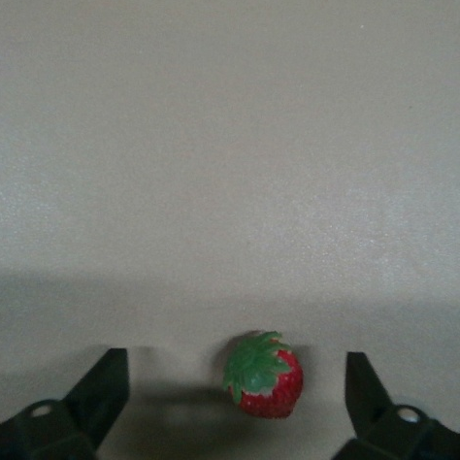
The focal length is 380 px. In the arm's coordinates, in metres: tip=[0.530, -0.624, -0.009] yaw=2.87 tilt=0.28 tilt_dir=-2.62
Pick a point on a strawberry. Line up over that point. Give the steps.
Strawberry: at (263, 373)
Going straight down, the gripper lands at: (237, 373)
Offset right in the picture: about 0.005 m
Offset up in the picture: about 0.007 m
Picture right, in the arm's axes = (cos(yaw), sin(yaw)) = (cos(2.87), sin(2.87)) = (-0.963, 0.268)
Picture up, in the arm's axes = (-sin(yaw), cos(yaw)) = (-0.268, -0.963)
Move = offset right * picture right + offset up * picture up = 0.005 * (-0.963, 0.268) + 0.007 * (-0.268, -0.963) = (-0.007, -0.005) m
Goal = tip + move = (0.530, -0.624) + (-0.007, -0.005) = (0.523, -0.629) m
Distance to move = sqrt((-0.007)^2 + (-0.005)^2) = 0.009 m
Lined up before moving (within 0.02 m)? 0.009 < 0.02, so yes
